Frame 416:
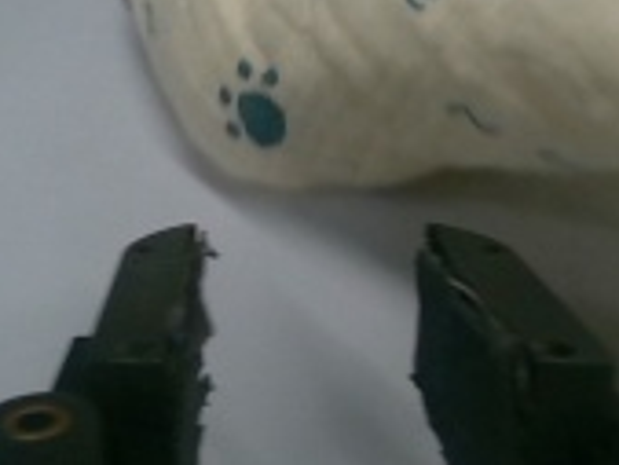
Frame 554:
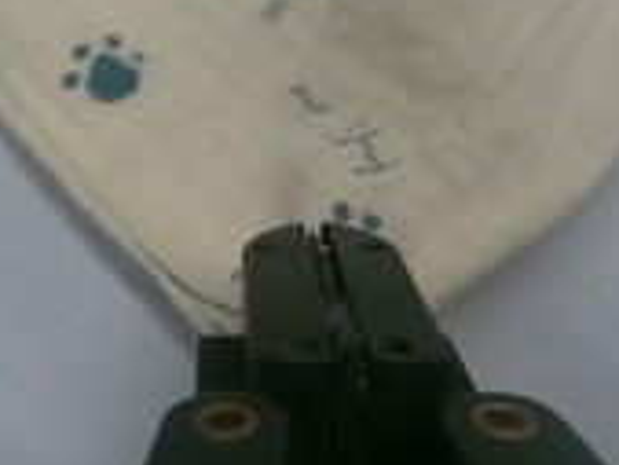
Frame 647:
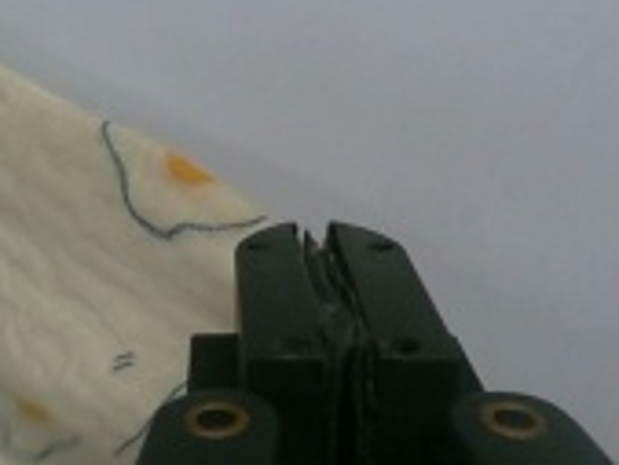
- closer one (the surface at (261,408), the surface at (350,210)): surface at (261,408)
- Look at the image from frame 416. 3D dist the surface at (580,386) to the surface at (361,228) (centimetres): 9
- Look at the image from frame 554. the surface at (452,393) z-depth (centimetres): 8
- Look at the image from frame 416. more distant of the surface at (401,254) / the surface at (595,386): surface at (401,254)
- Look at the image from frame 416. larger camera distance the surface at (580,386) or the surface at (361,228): surface at (361,228)
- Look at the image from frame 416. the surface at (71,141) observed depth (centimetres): 16
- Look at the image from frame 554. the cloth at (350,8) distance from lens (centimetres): 16
